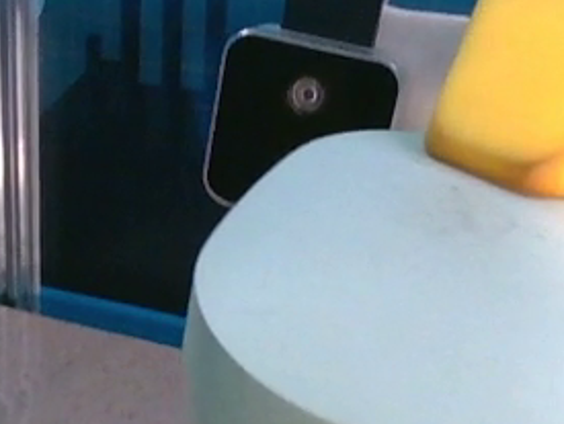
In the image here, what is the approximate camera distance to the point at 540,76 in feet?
0.299

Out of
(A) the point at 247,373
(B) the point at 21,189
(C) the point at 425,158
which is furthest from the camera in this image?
(B) the point at 21,189

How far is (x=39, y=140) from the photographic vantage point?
79.5 cm

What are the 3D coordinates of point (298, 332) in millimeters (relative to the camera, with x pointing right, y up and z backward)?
(1, -10, -65)

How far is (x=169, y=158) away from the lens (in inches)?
29.45

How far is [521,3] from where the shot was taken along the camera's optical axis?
9.8 cm

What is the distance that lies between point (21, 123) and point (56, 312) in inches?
7.52

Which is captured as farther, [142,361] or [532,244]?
[142,361]

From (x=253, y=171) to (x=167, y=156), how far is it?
0.573 meters

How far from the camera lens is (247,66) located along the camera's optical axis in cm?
17.8

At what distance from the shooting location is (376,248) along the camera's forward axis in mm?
74

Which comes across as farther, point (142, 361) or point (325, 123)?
point (142, 361)

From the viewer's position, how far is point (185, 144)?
73.8 cm

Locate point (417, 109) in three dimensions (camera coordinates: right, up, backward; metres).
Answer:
(0.030, 0.023, -0.175)

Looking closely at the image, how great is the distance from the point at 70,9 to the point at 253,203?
72.1cm

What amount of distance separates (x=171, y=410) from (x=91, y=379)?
0.079 m

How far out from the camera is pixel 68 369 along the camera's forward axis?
654 millimetres

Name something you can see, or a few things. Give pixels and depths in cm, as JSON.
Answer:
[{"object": "case", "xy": [403, 406], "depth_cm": 6.0}]
